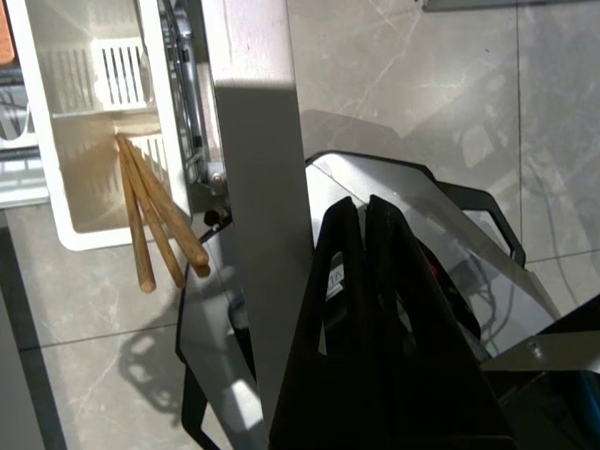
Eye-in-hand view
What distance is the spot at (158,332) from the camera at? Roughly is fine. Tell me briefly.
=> In camera coordinates, the spot at (158,332) has a depth of 91 cm.
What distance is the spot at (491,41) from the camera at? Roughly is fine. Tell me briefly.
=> In camera coordinates, the spot at (491,41) has a depth of 90 cm.
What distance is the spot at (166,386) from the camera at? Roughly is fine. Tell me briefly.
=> In camera coordinates, the spot at (166,386) has a depth of 93 cm.
